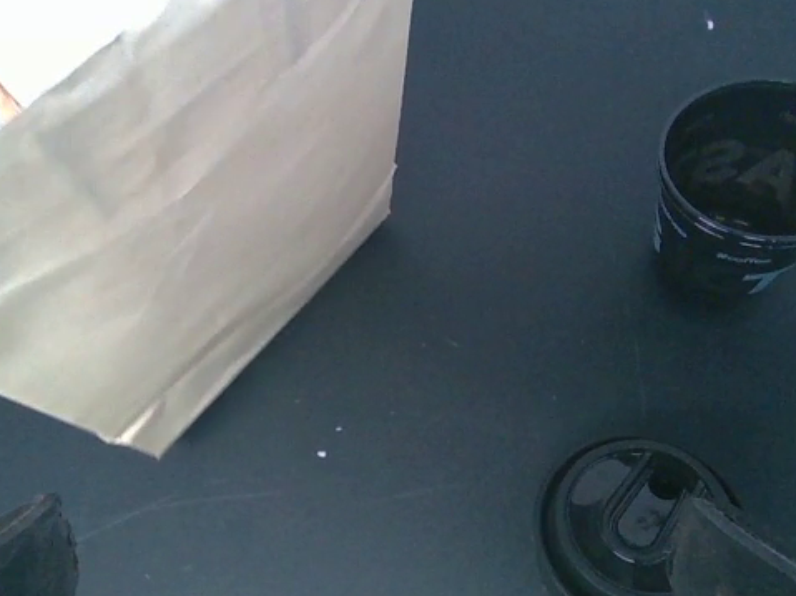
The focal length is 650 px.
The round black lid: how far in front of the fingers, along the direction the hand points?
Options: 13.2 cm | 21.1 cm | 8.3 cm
13.2 cm
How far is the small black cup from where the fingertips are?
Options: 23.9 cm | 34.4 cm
34.4 cm
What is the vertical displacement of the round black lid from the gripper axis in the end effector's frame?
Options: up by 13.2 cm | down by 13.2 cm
down by 13.2 cm
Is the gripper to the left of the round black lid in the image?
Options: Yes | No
Yes
